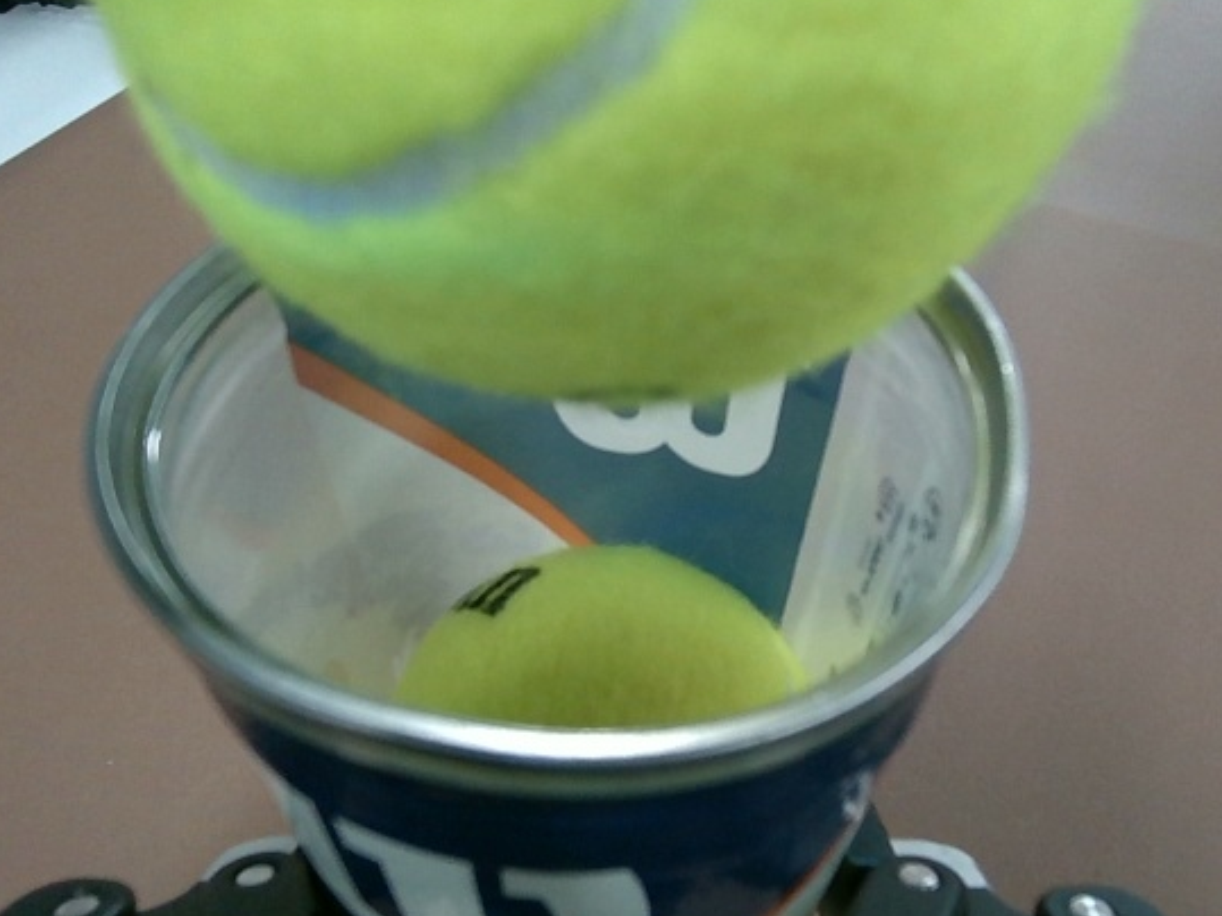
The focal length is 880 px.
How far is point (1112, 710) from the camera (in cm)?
27.3
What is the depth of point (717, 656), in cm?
14.1
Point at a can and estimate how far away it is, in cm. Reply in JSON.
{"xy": [300, 495], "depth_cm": 12.5}
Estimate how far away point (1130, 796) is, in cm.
25.6
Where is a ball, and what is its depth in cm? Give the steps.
Pixel: (597, 633)
Opposite edges: (422, 637), (783, 637)
Apparent span = 783 - 422 = 361 px
Actual span ≈ 6.2 cm
Distance = focal length · actual span / apparent span = 880 · 6.2 / 361 = 15.1 cm
